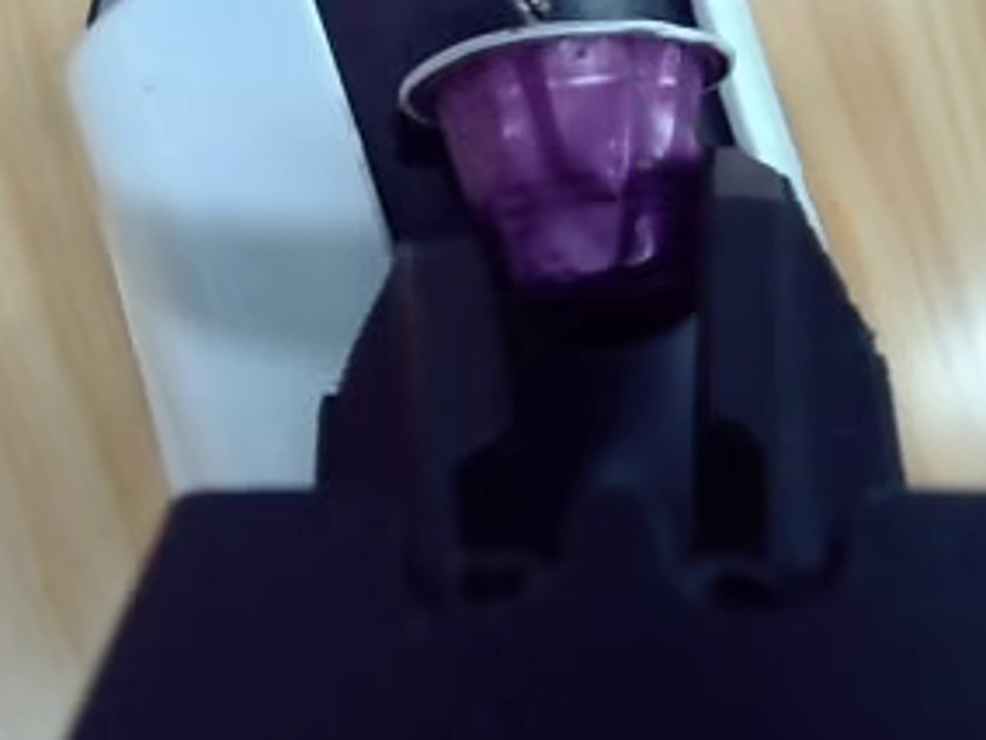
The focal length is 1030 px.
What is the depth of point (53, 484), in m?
0.288
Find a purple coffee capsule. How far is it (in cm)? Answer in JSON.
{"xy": [567, 123], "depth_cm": 10.7}
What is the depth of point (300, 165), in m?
0.118
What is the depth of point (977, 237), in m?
0.438
